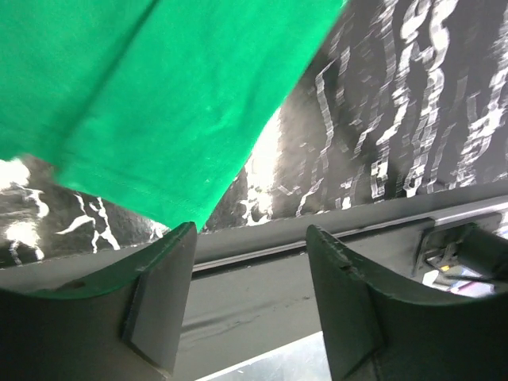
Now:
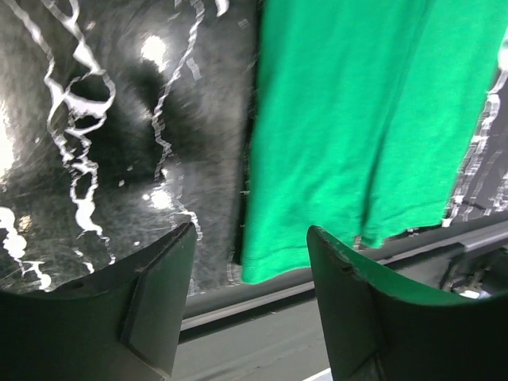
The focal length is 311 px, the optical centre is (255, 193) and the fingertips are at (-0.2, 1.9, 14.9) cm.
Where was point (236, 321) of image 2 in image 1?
[211, 272]
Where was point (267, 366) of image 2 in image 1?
[246, 322]
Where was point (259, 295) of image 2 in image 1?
[235, 254]
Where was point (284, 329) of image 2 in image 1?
[261, 285]
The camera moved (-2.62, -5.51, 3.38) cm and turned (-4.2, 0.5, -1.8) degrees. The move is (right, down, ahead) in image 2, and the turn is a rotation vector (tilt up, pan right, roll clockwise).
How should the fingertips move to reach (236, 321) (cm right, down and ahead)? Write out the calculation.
In image 1: (211, 272)
Lens distortion: small
Without the rotation = (211, 272) rotated by (4.2, -0.5, 1.8) degrees = (207, 247)
Shift in y = 247 − 321 = -74 px
Pixels from centre = 247 − 193 = 54 px
Depth = (focal length × move down − pixels from centre × move ahead) / shift = (311 × (-5.51) − 54 × 3.38) / (-74) = (-1713.61 − 182.52) / (-74) = -1896.13 / (-74) = 25.6 cm
Right of the camera = (x − centre x) × depth / focal length = (236 − 255) × 25.6 / 311 = -1.6 cm
Down from the camera = (y − centre y) × depth / focal length = (321 − 193) × 25.6 / 311 = 10.5 cm
From the fingertips = (right, down, depth) − fingertips = (-1.6, 10.5, 25.6) − (-0.2, 1.9, 14.9) = (-1.4, 8.6, 10.7) cm
Would the fingertips close on that exact spot? no
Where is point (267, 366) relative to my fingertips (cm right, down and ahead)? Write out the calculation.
In image 1: (246, 322)
Lens distortion: small
Without the rotation = (246, 322) rotated by (4.2, -0.5, 1.8) degrees = (240, 296)
Shift in y = 296 − 366 = -70 px
Pixels from centre = 296 − 193 = 103 px
Depth = (focal length × move down − pixels from centre × move ahead) / shift = (311 × (-5.51) − 103 × 3.38) / (-70) = (-1713.61 − 348.14) / (-70) = -2061.75 / (-70) = 29.5 cm
Right of the camera ≈ 1.1 cm
Down from the camera ≈ 16.7 cm
From the fingertips = (right, down, depth) − fingertips = (1.1, 16.7, 29.5) − (-0.2, 1.9, 14.9) = (1.3, 14.8, 14.6) cm
Would the fingertips close on that exact spot? no
